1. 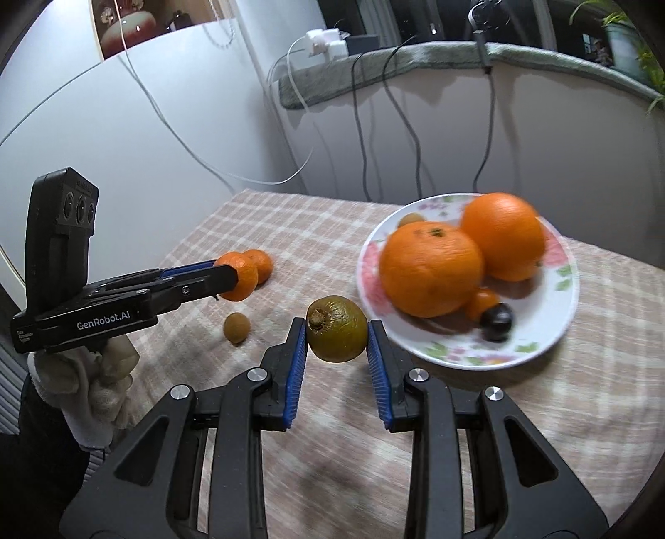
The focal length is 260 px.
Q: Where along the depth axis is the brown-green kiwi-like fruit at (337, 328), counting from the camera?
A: Approx. 10.7 cm
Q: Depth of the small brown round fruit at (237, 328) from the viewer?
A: Approx. 20.9 cm
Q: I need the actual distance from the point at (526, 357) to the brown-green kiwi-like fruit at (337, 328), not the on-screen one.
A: Approx. 10.9 cm
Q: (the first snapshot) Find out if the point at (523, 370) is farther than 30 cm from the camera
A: No
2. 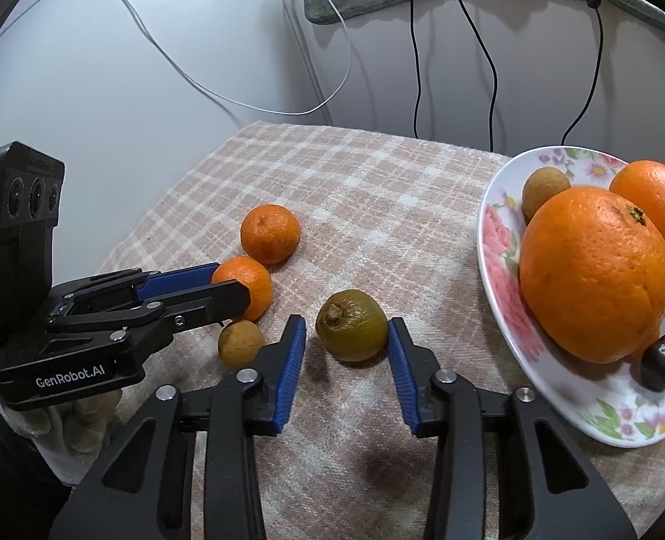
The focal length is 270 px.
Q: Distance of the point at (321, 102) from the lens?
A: Approx. 46.0 cm
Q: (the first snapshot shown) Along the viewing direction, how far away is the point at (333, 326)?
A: Approx. 10.7 cm
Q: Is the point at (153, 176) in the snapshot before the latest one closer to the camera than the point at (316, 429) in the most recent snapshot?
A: No
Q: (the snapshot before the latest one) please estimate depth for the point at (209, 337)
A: Approx. 22.6 cm
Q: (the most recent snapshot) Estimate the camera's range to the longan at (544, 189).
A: Approx. 9.8 cm
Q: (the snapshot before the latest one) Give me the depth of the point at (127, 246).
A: Approx. 33.1 cm
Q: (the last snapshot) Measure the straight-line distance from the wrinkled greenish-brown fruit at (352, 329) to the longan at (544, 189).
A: Approx. 11.3 cm
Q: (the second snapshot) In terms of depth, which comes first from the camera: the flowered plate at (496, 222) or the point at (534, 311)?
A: The point at (534, 311)
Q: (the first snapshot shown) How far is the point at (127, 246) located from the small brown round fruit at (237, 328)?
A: Approx. 30.7 cm
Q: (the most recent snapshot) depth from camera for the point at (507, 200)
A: Approx. 11.8 cm
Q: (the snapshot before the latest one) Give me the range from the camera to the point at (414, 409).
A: Approx. 6.7 cm
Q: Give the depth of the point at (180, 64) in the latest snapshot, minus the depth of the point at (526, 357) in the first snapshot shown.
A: 14.2 cm
